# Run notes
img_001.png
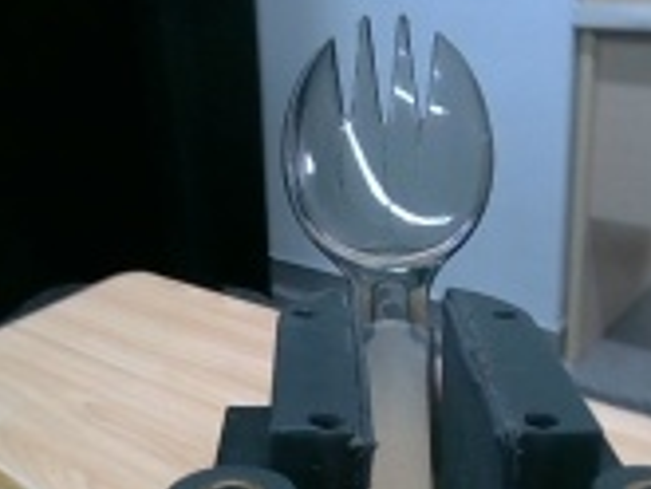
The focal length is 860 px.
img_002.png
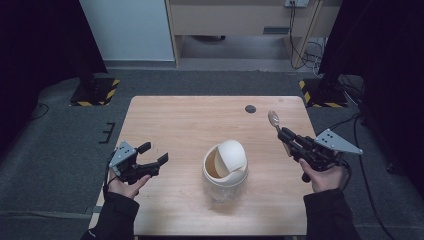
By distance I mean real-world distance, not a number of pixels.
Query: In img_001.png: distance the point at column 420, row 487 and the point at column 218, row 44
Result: 164.9 centimetres
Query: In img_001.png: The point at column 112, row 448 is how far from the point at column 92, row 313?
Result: 21.5 centimetres
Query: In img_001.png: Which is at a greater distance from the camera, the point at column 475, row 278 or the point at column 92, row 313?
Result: the point at column 475, row 278
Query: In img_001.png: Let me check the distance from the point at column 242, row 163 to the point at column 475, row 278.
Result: 54.6 centimetres
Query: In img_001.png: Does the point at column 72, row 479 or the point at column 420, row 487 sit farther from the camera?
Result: the point at column 72, row 479
